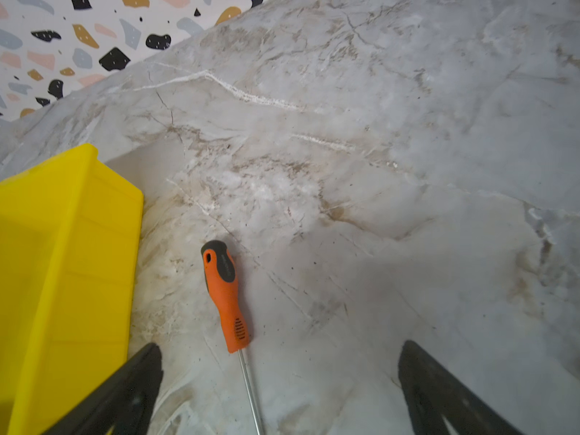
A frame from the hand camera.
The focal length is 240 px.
If arms enter from the left and right edges of the photo and the nearer arm always does the grasp, should the left arm take the bin at (x=32, y=263)?

Yes

Should a rope on the bin at (x=32, y=263) be pulled rightwards to centre it in the frame?

Yes

